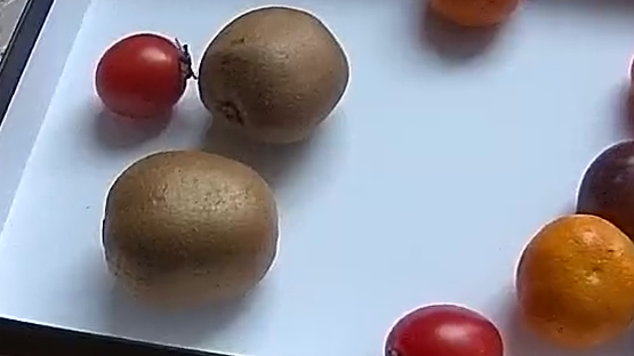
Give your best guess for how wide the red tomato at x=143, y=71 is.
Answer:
About 1.3 inches.
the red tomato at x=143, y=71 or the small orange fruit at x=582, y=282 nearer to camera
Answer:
The small orange fruit.
